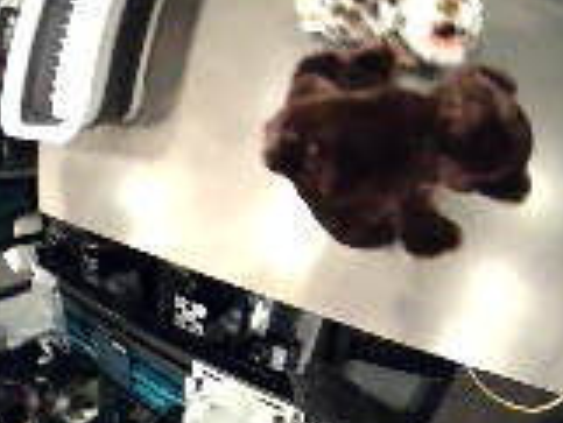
Query: Which is nearer to the camera, would you say: the spot at pixel column 428, row 347 or the spot at pixel column 288, row 173?
Result: the spot at pixel column 288, row 173
Query: Which is nearer to the camera, would you say: the spot at pixel column 47, row 421 or the spot at pixel column 428, row 159?
Result: the spot at pixel column 428, row 159
Query: Which is nearer to the camera, would you say: the spot at pixel column 421, row 89 or the spot at pixel column 197, row 340?
Result: the spot at pixel column 421, row 89
Query: The spot at pixel column 225, row 365 is how far from the camera? No need to be exact.
Result: ~278mm
Query: Any idea how far the spot at pixel column 421, row 89 is from the spot at pixel column 288, row 173? No need to be exact.
Result: ~167mm
